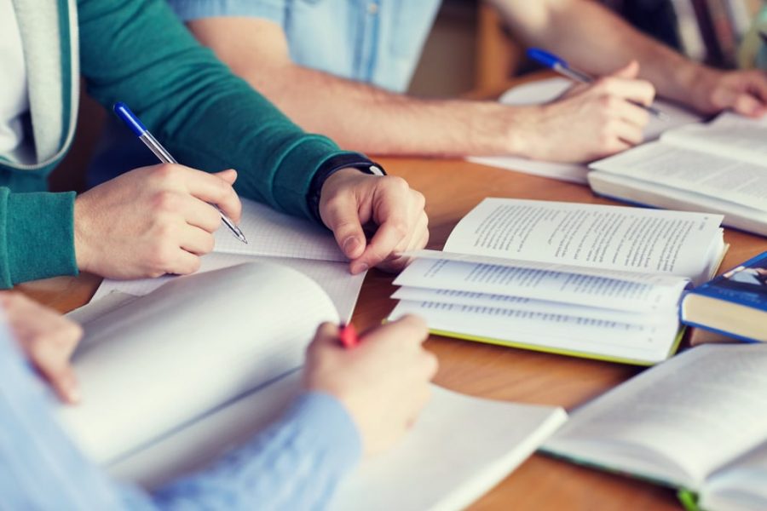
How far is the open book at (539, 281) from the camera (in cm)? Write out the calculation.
Endpoints: (414, 253), (710, 276)
Real size ≈ 20.8 cm
Size in pixels = sqrt((710 - 414)^2 + (276 - 253)^2) = 297 px
Focal length ≈ 1750 px
Distance from the camera = focal length * real size / size in pixels = 1750 * 20.8 / 297 = 122.6 cm
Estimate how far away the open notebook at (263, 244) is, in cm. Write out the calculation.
Endpoints: (102, 280), (357, 300)
Real size ≈ 19.4 cm
Size in pixels = sqrt((357 - 102)^2 + (300 - 280)^2) = 256 px
Distance from the camera = focal length * real size / size in pixels = 1750 * 19.4 / 256 = 132.6 cm
